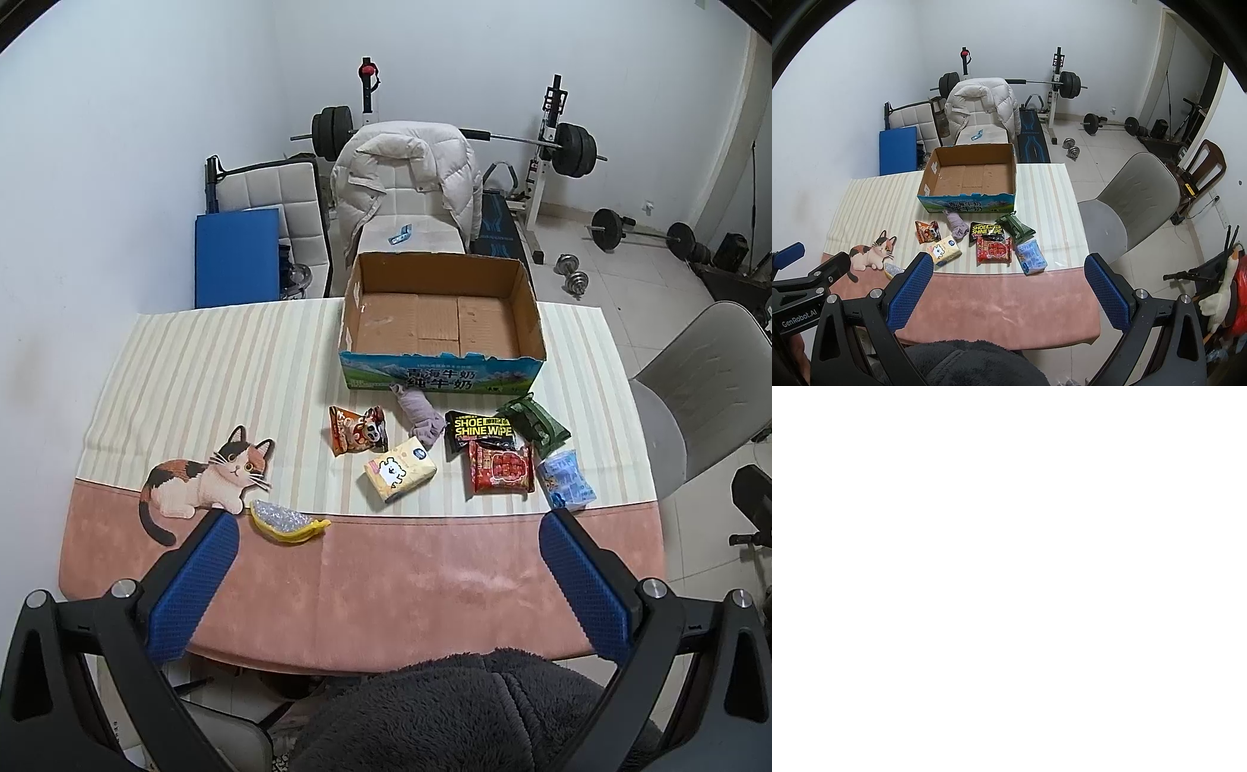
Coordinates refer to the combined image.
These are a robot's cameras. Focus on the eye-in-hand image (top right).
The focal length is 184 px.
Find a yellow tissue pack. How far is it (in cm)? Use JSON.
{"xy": [944, 250], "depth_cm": 52.8}
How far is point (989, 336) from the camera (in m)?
0.416
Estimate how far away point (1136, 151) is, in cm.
198.1
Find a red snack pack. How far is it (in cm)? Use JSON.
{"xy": [993, 250], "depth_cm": 54.7}
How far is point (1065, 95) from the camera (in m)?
1.627
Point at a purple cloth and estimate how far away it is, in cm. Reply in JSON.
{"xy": [957, 227], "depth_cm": 59.1}
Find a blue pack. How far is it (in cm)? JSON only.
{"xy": [1030, 256], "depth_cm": 52.4}
